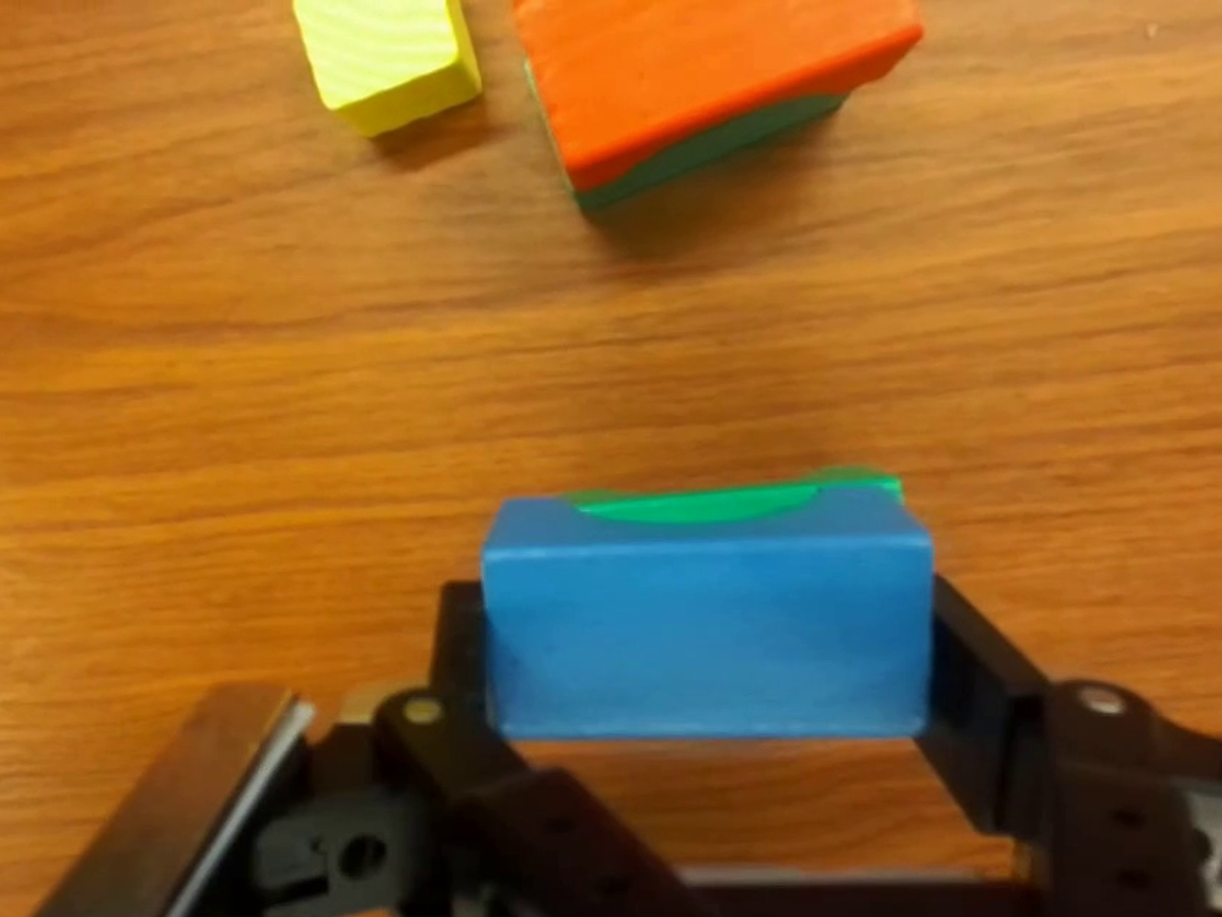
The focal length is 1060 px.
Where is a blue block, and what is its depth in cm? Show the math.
Position in the image: (708, 643)
Endpoints: (484, 609), (932, 606)
Span in the image = √((932 - 484)² + (609 - 606)²) = 448 px
Physical span ≈ 6.2 cm
Depth = focal length × physical span / span in the image = 1060 × 6.2 / 448 = 14.7 cm
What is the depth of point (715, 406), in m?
0.243
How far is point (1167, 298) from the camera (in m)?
0.225
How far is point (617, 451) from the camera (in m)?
0.248
